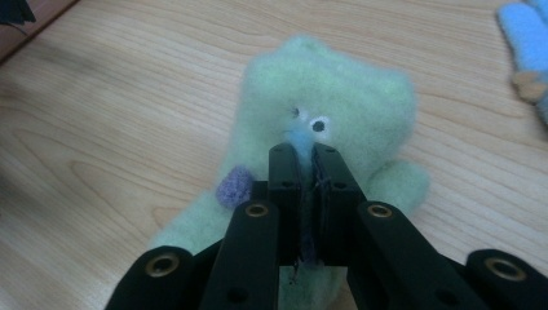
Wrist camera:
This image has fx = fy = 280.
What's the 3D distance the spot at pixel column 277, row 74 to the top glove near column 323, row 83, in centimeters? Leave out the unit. 1.6
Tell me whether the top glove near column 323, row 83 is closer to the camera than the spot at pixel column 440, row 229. yes
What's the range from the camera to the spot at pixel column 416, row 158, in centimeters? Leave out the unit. 14.1
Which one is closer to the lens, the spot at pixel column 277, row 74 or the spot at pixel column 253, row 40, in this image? spot at pixel column 277, row 74
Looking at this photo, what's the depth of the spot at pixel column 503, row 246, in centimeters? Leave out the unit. 12.0
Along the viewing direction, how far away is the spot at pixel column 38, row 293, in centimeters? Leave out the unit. 12.5
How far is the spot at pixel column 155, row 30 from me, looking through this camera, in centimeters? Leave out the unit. 19.9
